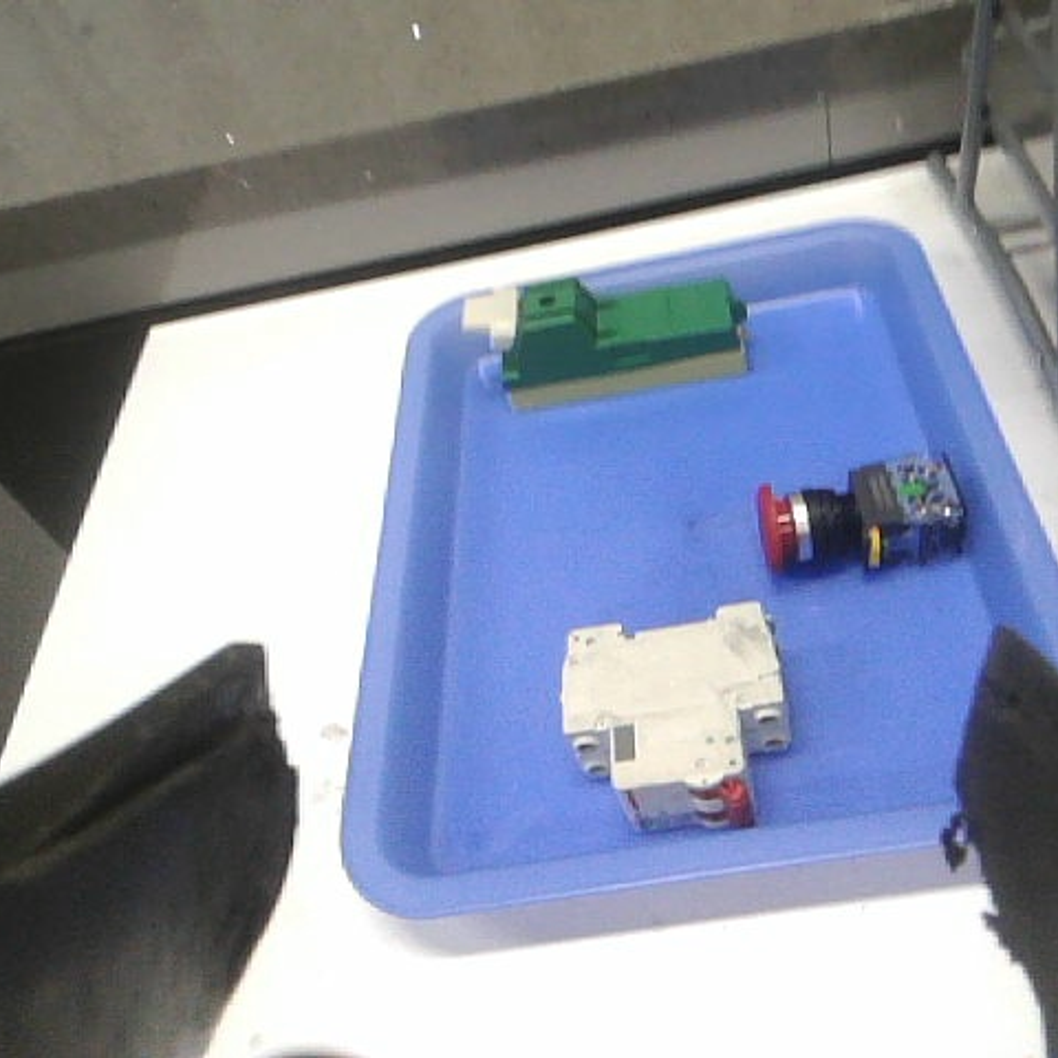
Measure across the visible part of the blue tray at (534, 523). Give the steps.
True span ≈ 25.7 cm
Edges: (368, 637), (1029, 505)
Span in the image = √((1029 - 368)² + (637 - 505)²) = 674 px
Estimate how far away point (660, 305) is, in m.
0.521
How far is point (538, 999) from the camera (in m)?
0.350
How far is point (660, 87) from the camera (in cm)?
57.2
